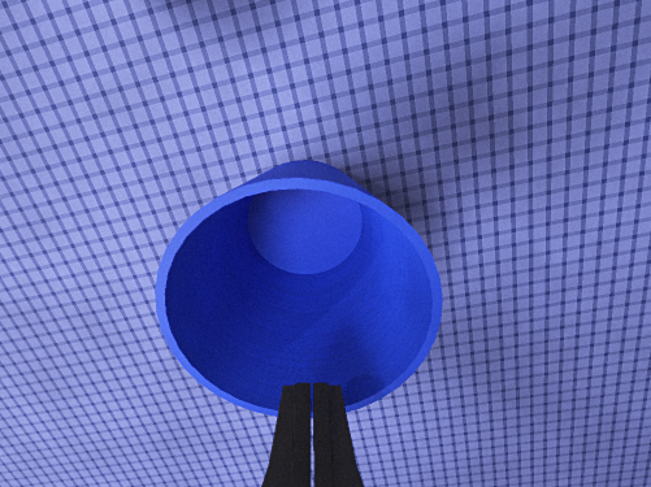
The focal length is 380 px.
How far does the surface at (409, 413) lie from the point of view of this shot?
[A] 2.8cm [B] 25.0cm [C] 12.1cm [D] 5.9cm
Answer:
B
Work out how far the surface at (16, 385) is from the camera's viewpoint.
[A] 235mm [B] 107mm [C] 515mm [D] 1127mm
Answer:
A
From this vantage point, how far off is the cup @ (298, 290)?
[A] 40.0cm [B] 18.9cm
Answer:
B
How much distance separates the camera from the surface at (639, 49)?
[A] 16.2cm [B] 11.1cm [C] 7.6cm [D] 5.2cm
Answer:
A
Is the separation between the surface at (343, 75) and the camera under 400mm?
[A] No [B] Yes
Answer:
B
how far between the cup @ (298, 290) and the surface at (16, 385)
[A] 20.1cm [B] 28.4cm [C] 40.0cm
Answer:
A
